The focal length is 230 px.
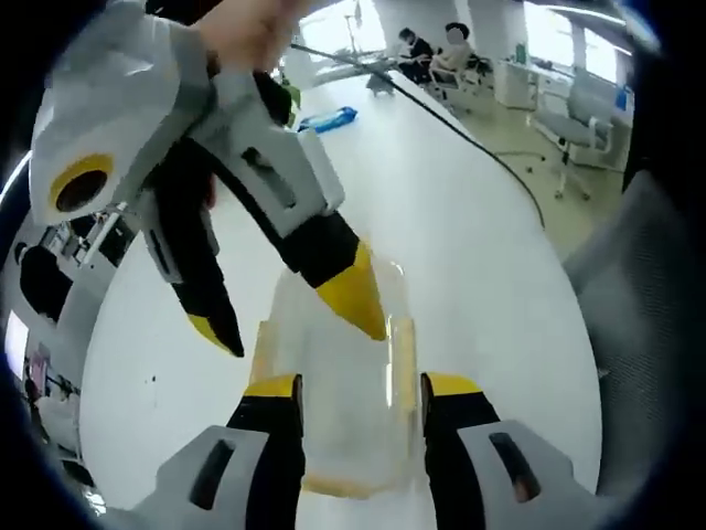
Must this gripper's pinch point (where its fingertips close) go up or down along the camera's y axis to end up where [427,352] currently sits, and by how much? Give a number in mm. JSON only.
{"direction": "down", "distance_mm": 30}

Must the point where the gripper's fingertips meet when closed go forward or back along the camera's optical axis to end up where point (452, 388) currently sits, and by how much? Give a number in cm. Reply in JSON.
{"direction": "back", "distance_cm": 4.3}

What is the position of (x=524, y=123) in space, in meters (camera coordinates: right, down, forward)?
(2.127, -1.834, 2.042)

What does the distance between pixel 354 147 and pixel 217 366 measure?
0.478 m

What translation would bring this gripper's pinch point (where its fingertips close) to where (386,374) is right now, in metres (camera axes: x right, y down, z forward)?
(0.026, 0.049, 0.070)

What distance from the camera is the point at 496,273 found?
22.7 centimetres

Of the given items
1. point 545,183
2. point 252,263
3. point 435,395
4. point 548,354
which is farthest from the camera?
point 545,183

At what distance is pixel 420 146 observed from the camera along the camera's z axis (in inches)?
16.46

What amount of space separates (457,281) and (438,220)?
0.309 ft

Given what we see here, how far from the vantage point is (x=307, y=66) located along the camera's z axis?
93.19 inches

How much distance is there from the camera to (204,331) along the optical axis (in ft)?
0.379

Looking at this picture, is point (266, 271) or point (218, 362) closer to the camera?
point (218, 362)

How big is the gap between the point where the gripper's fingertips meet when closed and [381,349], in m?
0.093

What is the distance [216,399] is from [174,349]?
127 millimetres

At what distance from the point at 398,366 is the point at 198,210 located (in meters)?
0.196

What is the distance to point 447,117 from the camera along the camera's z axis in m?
0.498

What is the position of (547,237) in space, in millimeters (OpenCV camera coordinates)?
(247, -36, 234)

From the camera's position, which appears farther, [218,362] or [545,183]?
[545,183]

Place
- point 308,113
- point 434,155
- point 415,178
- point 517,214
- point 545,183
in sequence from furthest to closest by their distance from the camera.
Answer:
point 545,183
point 308,113
point 434,155
point 415,178
point 517,214

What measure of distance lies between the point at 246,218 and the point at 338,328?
0.294m

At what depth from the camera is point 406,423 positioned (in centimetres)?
16.4

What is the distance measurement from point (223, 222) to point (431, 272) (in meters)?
0.404

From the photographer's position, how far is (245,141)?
0.066 metres

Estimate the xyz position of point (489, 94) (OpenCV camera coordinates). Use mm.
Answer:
(2230, -2944, 2770)

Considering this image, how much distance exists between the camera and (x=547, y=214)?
1.212 metres

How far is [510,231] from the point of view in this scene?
254 mm

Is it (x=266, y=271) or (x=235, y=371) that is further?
(x=266, y=271)
